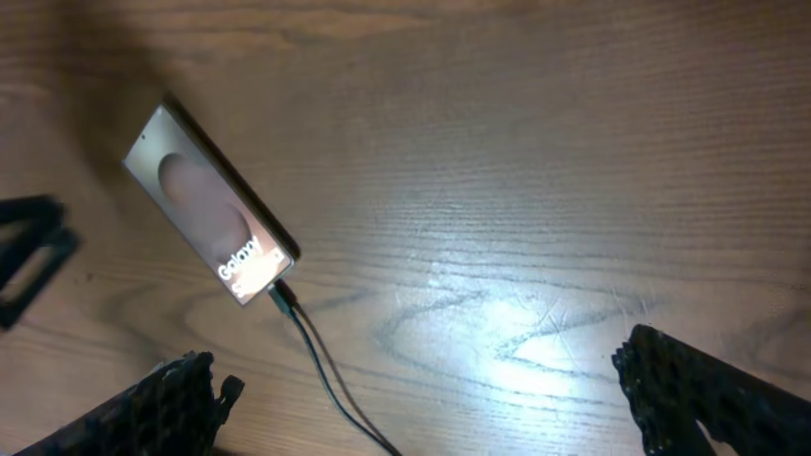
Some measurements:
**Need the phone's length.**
6.2 in

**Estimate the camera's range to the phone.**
12.8 in

